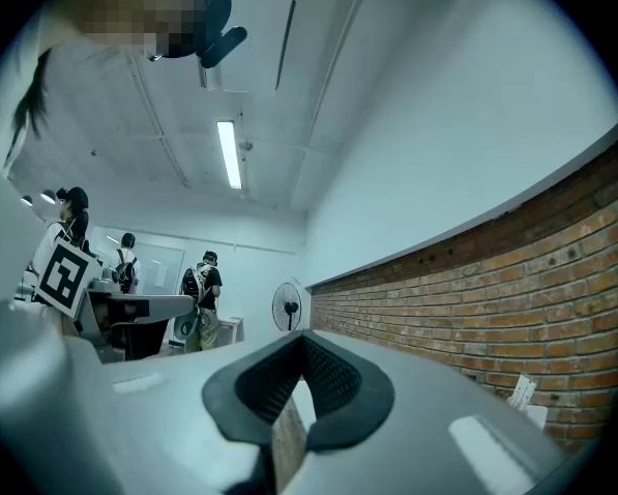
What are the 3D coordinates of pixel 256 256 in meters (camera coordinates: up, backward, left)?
(-0.187, -3.219, 1.131)

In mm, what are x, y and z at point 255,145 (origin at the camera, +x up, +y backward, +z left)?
(1714, -2258, 881)

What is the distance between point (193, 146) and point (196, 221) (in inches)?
62.99

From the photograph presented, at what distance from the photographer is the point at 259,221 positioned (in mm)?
3491

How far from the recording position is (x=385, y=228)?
41.79 inches

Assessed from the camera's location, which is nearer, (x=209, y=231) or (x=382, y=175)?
(x=382, y=175)

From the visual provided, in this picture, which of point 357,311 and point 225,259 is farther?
point 225,259

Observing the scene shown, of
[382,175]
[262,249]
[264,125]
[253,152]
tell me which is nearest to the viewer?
[382,175]

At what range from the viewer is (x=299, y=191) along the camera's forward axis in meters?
3.169

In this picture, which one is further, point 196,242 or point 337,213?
point 196,242

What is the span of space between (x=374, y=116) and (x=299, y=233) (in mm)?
2774

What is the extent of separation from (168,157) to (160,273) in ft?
8.001

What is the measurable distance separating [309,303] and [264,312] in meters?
0.919

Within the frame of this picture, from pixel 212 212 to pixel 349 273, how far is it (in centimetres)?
327.9

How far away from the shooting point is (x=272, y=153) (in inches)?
95.68

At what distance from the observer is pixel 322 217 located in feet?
8.475

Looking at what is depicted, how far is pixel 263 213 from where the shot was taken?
3.577m

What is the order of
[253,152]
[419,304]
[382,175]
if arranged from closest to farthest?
[419,304], [382,175], [253,152]

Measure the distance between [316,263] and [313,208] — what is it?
4.544 ft

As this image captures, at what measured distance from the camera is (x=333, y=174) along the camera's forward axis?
2.318 m

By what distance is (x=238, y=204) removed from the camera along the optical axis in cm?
346.5

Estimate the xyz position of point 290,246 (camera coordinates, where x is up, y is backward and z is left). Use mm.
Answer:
(12, -3519, 424)

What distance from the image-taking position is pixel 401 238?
2.961 ft
